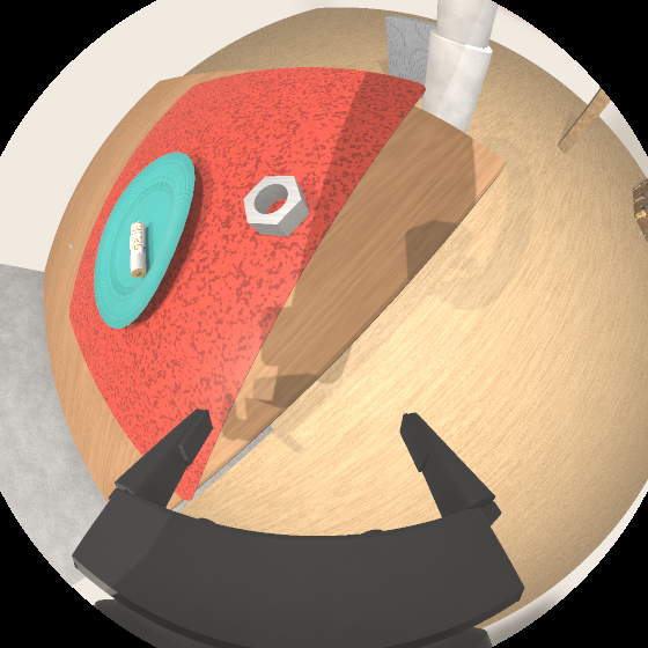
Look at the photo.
Question: Tell me if the surface at (449, 343) is beyond 1100 mm from the camera.
A) No
B) Yes
Answer: A

Question: How far is the surface at (250, 210) from me, looking through this camera?
A) 54 mm
B) 111 mm
Answer: B

Question: Can you estimate how far the plate at pixel (151, 210) is from the nut at pixel (267, 198)?
A) 137 mm
B) 77 mm
Answer: A

Question: Which of these is closer to the viewer: the plate at pixel (151, 210) or the surface at (479, 448)?
A) the surface at (479, 448)
B) the plate at pixel (151, 210)
Answer: B

Question: Tell me the distance between the camera and the battery at pixel (138, 250).
A) 502 mm
B) 68 mm
C) 133 mm
D) 258 mm
Answer: C

